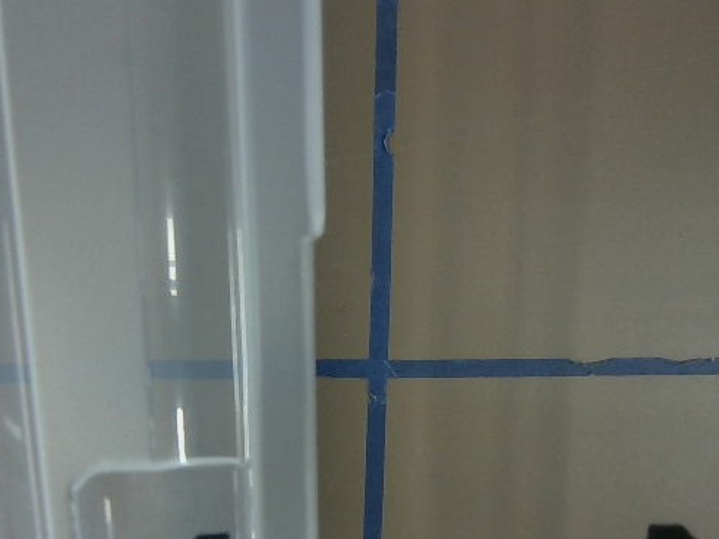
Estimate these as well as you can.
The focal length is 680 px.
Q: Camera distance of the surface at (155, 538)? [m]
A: 0.350 m
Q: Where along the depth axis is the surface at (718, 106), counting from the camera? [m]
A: 0.337 m
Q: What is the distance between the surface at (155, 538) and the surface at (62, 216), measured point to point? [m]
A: 0.169 m
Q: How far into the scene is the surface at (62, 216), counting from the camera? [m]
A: 0.317 m
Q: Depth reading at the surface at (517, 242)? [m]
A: 0.340 m
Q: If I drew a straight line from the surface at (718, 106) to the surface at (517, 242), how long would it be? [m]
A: 0.121 m
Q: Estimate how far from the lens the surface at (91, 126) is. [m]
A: 0.311 m
